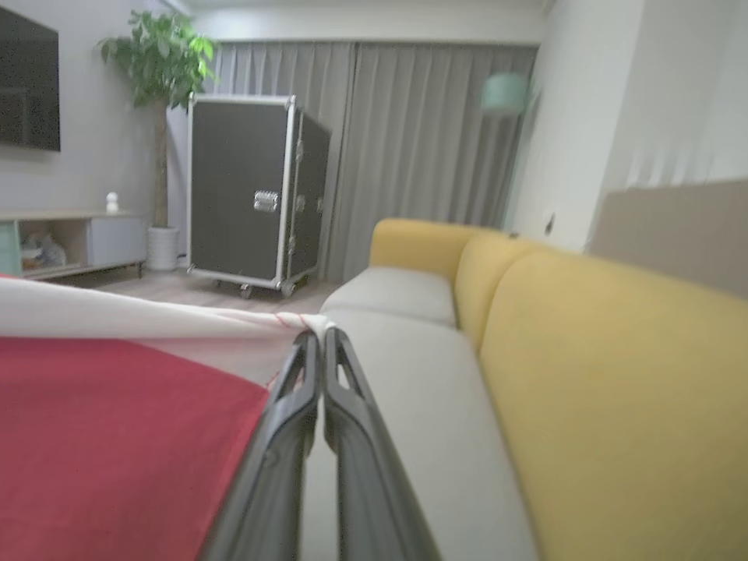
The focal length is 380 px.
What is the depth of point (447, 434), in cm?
70.5
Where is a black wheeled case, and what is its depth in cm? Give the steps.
Location: (259, 142)
Edge pixels: (256, 286), (259, 96)
Span in the image = √((259 - 256)² + (286 - 96)²) = 190 px
Real span ≈ 120.4 cm
Distance = focal length × real span / span in the image = 380 × 120.4 / 190 = 240.8 cm
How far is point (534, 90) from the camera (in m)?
2.851
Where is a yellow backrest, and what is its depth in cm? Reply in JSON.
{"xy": [650, 372], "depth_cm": 42.6}
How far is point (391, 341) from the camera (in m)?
1.137
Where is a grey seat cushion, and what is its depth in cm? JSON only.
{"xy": [415, 355], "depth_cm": 105.2}
